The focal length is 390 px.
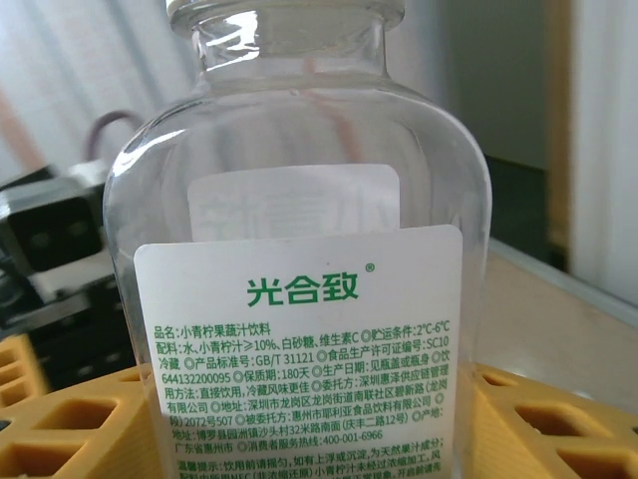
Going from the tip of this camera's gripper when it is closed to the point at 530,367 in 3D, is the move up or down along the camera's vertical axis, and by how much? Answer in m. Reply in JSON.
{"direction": "down", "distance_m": 0.170}

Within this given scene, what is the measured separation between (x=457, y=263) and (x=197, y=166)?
1.79 inches

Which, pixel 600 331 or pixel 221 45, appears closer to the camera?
pixel 221 45

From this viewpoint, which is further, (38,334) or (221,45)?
(38,334)

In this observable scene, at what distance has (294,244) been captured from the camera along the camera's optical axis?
61mm

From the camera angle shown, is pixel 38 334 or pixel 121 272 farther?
pixel 38 334

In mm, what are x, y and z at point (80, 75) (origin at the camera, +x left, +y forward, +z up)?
(378, 621, 258)

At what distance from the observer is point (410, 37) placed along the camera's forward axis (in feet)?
2.557

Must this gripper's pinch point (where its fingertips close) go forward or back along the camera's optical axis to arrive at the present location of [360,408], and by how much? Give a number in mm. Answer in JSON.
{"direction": "back", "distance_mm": 25}

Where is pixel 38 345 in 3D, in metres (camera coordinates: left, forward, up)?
(0.156, 0.218, -0.061)

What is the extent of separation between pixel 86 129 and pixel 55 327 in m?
0.540

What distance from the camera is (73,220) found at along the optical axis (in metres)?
0.203

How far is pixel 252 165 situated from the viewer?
61mm

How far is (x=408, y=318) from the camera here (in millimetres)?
66

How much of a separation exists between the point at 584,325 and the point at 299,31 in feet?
2.467

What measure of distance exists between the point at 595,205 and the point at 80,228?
31.81 inches

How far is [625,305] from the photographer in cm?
66.0

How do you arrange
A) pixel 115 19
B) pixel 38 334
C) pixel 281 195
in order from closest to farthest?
pixel 281 195 < pixel 38 334 < pixel 115 19

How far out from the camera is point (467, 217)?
0.066 metres

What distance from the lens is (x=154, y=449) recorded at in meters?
0.076

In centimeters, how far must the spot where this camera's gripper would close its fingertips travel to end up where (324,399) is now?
2.7

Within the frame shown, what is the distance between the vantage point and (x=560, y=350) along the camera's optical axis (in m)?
0.617

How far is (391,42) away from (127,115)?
20.36 inches

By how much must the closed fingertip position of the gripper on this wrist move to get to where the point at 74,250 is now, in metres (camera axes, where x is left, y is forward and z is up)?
(0.132, 0.117, 0.026)

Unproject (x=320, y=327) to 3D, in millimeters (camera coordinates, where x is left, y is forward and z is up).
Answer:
(-1, 65, -15)

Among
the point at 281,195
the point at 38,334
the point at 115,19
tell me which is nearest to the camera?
the point at 281,195

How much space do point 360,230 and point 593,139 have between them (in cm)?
77.1
